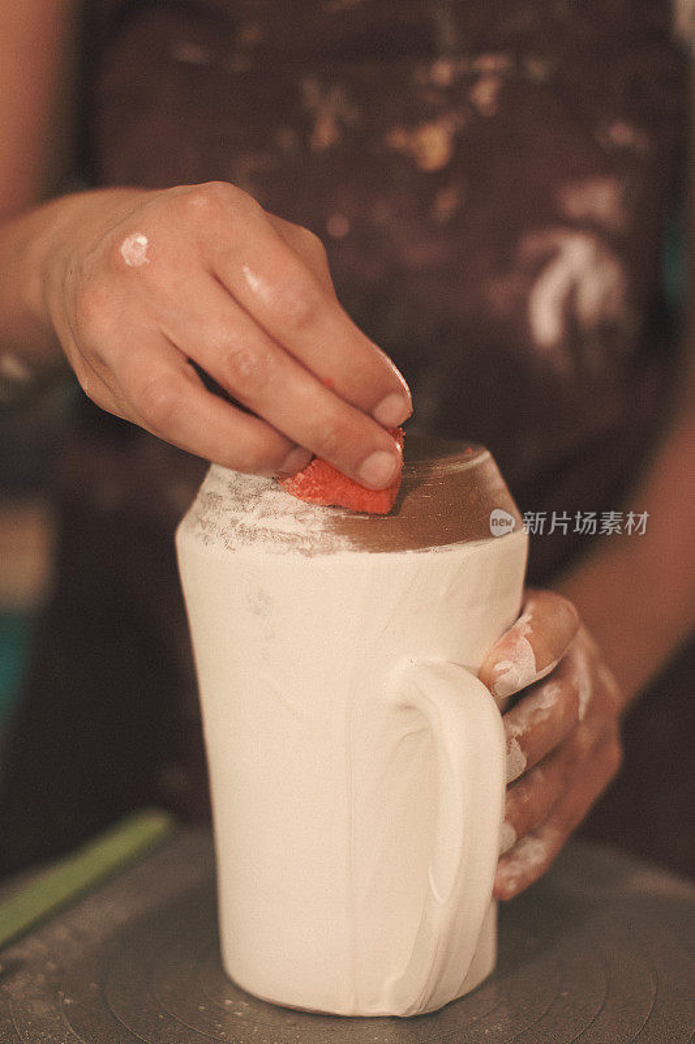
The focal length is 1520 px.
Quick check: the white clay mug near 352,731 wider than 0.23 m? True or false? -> false
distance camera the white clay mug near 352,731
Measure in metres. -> 0.510 m
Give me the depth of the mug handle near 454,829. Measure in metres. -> 0.473 m
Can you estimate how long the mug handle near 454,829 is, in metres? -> 0.106 m
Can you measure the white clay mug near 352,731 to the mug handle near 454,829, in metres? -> 0.055 m
